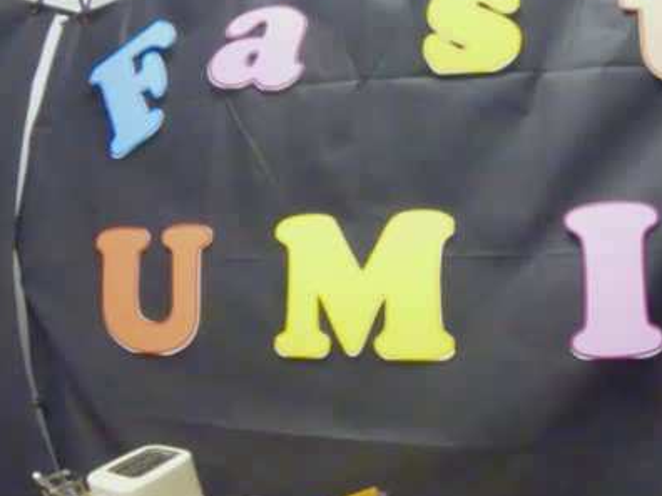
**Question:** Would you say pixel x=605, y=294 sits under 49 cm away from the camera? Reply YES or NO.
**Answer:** NO

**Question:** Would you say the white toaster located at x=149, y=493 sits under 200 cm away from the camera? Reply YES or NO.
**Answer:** YES

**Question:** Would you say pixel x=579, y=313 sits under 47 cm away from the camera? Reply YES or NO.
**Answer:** NO

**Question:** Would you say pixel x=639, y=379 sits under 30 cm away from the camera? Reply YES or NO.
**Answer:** NO

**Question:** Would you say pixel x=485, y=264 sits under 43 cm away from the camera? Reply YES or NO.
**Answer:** NO

